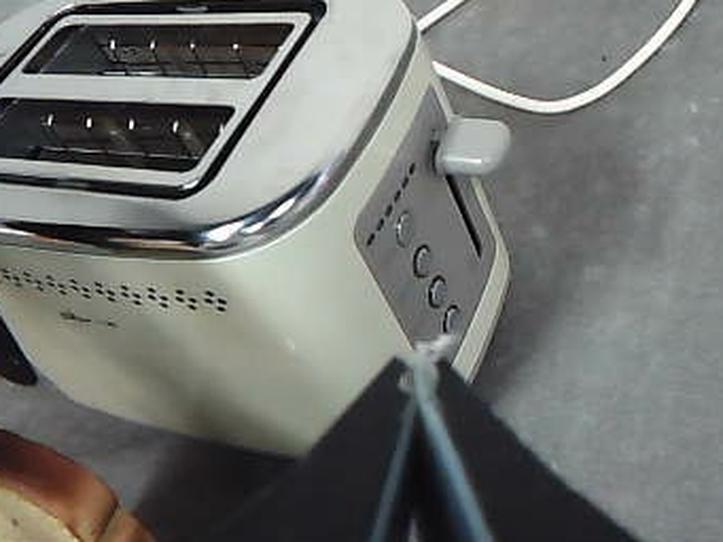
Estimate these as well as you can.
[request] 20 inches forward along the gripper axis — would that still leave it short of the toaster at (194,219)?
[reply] no
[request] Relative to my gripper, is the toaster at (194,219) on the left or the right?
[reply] left
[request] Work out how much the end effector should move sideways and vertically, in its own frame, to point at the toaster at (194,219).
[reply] left 3.2 inches, down 2.2 inches
